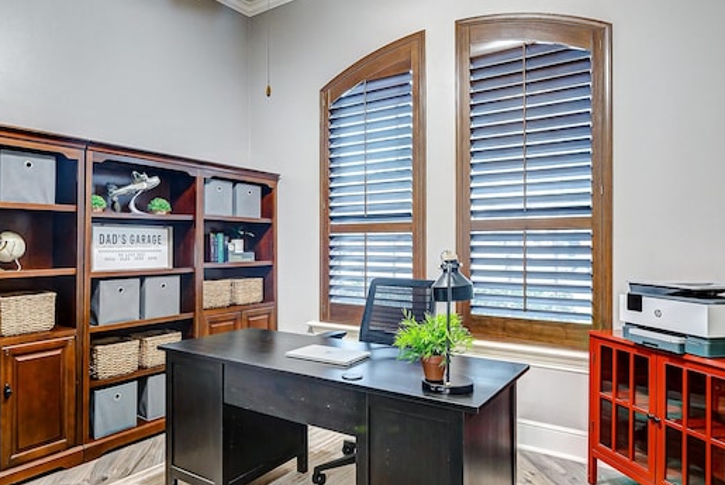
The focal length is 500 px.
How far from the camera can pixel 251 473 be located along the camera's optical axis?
94.1 inches

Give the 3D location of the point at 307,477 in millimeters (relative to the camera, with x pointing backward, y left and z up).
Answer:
(-2663, 298, -1264)

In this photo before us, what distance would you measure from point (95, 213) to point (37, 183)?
13.0 inches

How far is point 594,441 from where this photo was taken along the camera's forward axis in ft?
8.59

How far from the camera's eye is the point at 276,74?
4277 mm

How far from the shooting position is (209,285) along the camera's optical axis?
3597mm

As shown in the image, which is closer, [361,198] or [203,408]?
[203,408]

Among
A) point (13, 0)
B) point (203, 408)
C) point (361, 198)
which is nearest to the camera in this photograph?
point (203, 408)

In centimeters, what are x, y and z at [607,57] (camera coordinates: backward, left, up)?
(-286, -137, 103)

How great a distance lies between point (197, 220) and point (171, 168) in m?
0.40

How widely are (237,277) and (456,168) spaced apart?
2.04 m

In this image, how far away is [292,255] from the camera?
4.15 meters

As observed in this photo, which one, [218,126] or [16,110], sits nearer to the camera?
[16,110]

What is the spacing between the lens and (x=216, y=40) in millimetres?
4146

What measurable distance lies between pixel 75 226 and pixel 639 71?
3.27 metres

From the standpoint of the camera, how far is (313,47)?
407 centimetres

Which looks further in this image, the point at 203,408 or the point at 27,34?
the point at 27,34

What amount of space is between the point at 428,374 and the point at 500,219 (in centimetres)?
165

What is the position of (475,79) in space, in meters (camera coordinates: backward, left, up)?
(-3.29, -0.73, 1.05)

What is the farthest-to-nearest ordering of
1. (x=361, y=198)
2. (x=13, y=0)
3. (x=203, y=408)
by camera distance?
(x=361, y=198), (x=13, y=0), (x=203, y=408)

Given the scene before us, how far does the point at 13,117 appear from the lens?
2859 millimetres

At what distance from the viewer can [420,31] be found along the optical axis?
11.5ft

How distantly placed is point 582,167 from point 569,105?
14.8 inches
